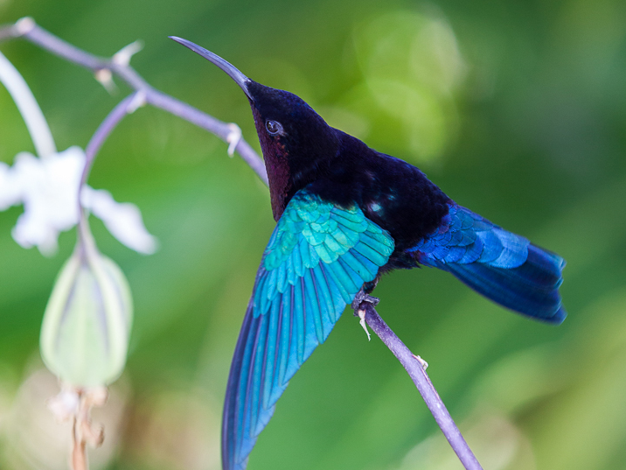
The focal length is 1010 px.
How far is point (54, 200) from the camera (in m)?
0.272
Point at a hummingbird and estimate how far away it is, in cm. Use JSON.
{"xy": [351, 250], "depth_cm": 20.5}
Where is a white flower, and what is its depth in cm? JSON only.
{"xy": [56, 200], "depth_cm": 27.2}
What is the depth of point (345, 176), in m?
0.221
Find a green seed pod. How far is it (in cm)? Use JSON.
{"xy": [87, 321], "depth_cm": 24.7}
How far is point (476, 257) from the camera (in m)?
0.222
